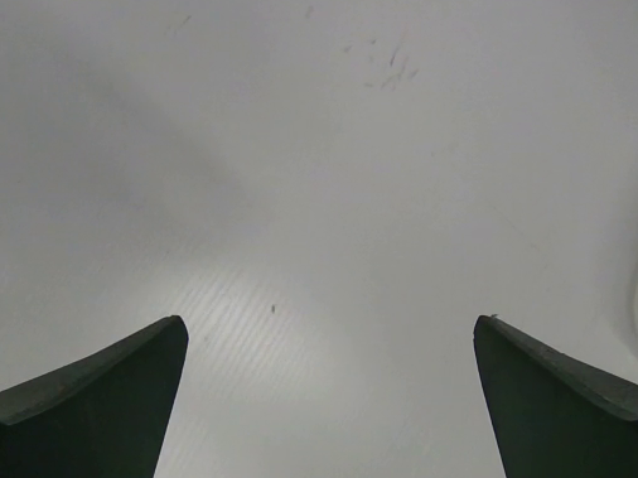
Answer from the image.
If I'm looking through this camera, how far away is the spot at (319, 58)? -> About 35.6 centimetres
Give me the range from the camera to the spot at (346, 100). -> About 36.4 centimetres
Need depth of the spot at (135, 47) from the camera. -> About 31.3 centimetres
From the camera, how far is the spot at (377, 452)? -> About 39.0 centimetres
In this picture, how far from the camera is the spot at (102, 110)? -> About 30.7 centimetres
